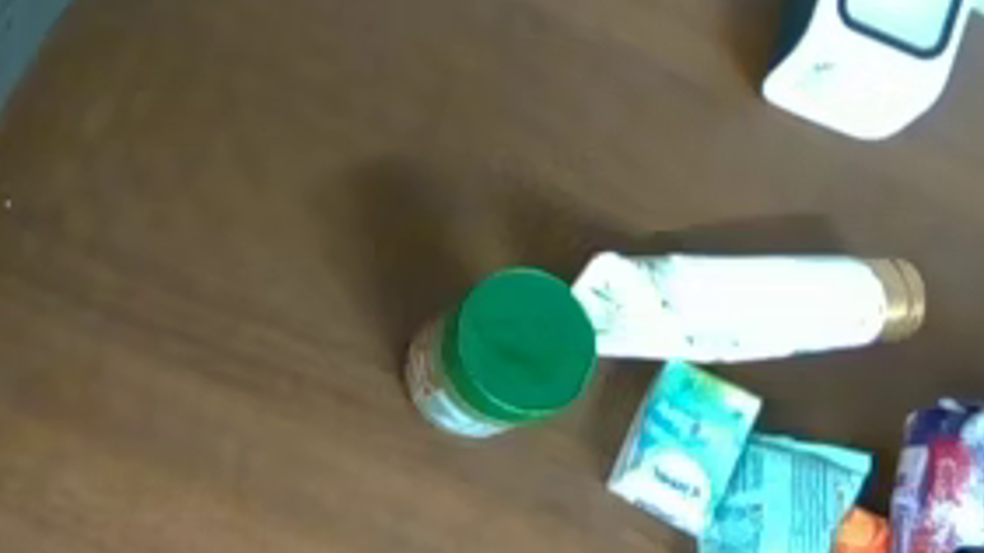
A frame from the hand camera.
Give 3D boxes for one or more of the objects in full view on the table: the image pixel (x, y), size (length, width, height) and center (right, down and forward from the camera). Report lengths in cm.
jar with green lid: [516, 351], [6.8, 6.3, 8.7], [-0.5, 4.3, 54.5] cm
teal snack packet: [691, 428], [7.6, 5.4, 3.5], [9.3, 8.6, 60.1] cm

